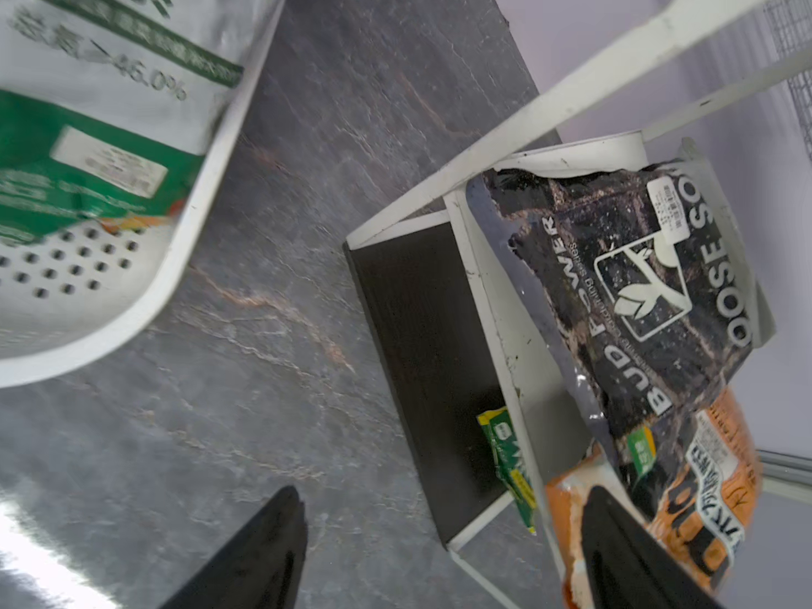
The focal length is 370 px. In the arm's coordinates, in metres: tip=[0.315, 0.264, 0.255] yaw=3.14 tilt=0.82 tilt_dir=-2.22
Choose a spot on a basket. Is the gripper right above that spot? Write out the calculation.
Basket: pixel (16, 314)
Going straight down, the gripper lands at: (277, 411)
Gap right in the image: about -0.152 m
Gap up in the image: about 0.061 m
Image right, in the arm's axes = (cos(yaw), sin(yaw)) = (cos(3.14), sin(3.14)) = (-1.000, 0.002)
Image up, in the arm's axes = (-sin(yaw), cos(yaw)) = (-0.002, -1.000)
Move = gap right * image right + gap up * image up = -0.152 * (-1.000, 0.002) + 0.061 * (-0.002, -1.000) = (0.152, -0.061) m
Target = tip + move = (0.315, 0.264) + (0.152, -0.061) = (0.467, 0.203) m
Distance to move = sqrt(0.152^2 + (-0.061)^2) = 0.164 m
Lined up (within 0.02 m)? 0.164 >= 0.02, so no
